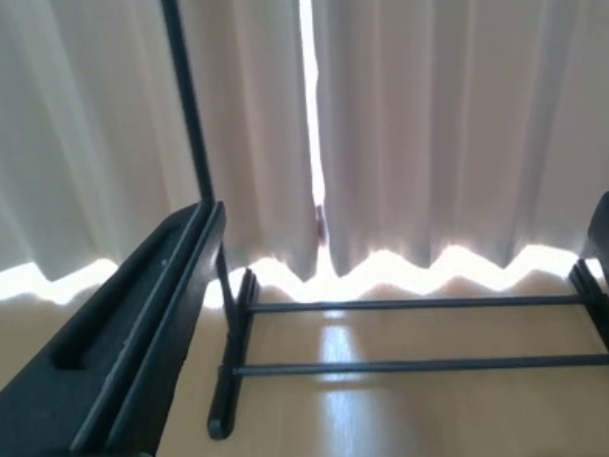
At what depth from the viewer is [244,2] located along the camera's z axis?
2.584 ft

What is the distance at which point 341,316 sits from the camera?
100.2 centimetres

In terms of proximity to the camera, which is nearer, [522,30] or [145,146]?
[522,30]

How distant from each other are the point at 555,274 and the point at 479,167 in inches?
12.30

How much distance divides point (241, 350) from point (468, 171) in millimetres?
539

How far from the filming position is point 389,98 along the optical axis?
862 millimetres

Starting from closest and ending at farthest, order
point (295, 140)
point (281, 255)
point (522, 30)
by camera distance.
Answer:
point (522, 30)
point (295, 140)
point (281, 255)

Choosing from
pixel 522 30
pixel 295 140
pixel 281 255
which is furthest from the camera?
pixel 281 255

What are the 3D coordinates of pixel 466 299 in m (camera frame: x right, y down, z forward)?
(0.330, 0.143, 0.988)

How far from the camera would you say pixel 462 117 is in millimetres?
870

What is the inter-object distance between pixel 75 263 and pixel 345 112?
0.684m

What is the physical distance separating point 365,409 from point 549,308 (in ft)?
1.413

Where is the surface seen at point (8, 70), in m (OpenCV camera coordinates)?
(-0.485, -0.261, 0.903)

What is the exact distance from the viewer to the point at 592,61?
792 millimetres

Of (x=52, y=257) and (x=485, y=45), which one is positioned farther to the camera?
(x=52, y=257)

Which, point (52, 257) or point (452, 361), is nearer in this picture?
point (452, 361)

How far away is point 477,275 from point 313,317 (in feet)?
1.181

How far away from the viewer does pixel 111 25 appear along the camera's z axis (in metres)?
0.829

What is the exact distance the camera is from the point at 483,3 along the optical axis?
75.5 cm

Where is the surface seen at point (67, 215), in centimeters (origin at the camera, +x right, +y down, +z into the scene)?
(-47.4, -2.6, 108.7)

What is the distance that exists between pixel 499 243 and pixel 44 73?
2.897 feet

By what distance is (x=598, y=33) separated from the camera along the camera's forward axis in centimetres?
76.6

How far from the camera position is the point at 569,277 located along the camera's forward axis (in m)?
1.008
